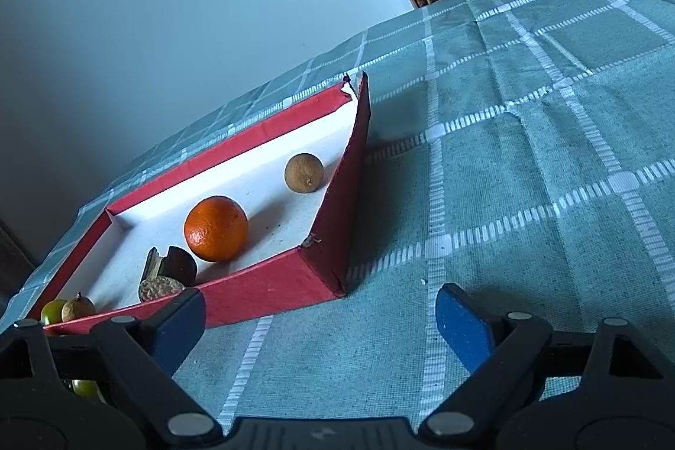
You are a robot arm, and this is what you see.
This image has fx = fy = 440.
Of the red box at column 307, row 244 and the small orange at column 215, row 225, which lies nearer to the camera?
the red box
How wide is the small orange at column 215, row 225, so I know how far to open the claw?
4.2 centimetres
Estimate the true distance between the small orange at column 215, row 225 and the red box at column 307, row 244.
10.4 centimetres
